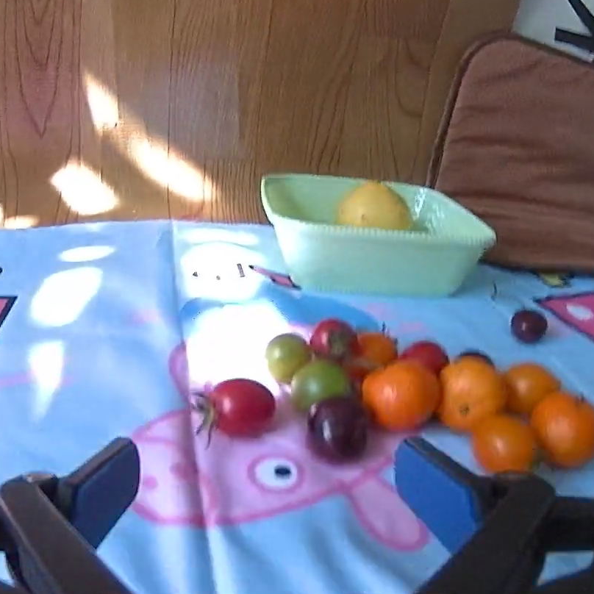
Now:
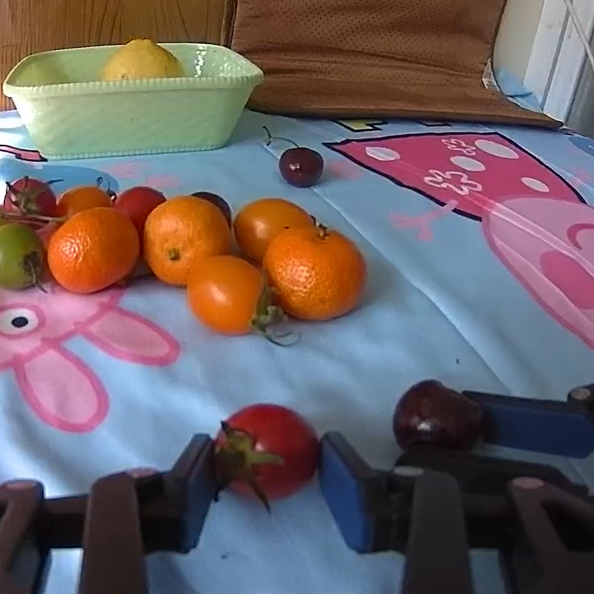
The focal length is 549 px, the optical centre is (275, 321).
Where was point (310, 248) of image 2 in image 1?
[572, 411]
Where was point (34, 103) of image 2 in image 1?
[301, 237]
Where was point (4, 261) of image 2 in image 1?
[321, 394]
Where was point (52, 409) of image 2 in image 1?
[385, 533]
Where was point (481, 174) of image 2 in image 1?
out of view
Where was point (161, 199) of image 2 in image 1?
[445, 356]
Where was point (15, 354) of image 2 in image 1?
[339, 480]
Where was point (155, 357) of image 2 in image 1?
hidden
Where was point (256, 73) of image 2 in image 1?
[488, 234]
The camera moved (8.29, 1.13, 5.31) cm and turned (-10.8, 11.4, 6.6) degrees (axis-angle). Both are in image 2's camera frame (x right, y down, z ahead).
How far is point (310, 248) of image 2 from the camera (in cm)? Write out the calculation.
Same point in image 1: (572, 411)
Lens distortion: too large to triangulate
Depth by eye ≈ 21.1 cm
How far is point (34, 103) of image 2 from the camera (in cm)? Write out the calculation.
Same point in image 1: (301, 237)
Lens distortion: too large to triangulate
Depth by eye ≈ 29.0 cm
